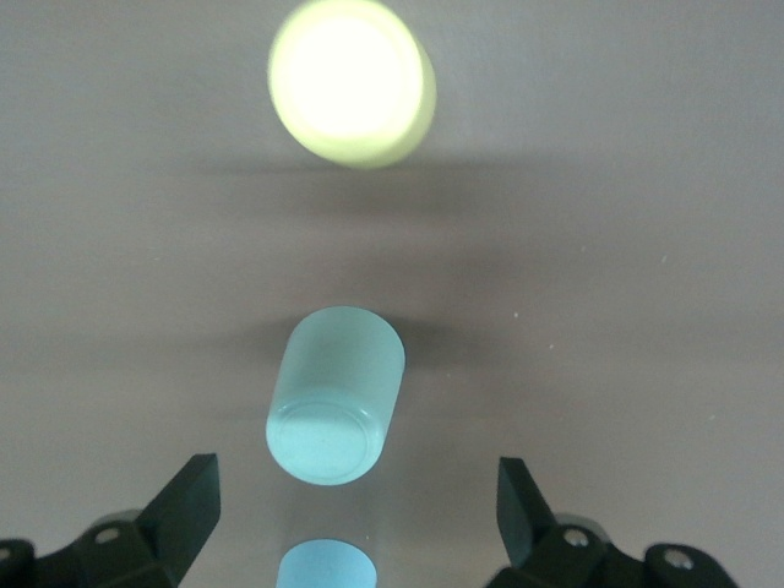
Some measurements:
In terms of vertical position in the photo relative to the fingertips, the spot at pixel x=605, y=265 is further up.
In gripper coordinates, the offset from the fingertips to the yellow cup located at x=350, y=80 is 0.5 centimetres left, 13.5 centimetres up and 1.8 centimetres forward.
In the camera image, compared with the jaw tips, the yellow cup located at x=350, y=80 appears higher.
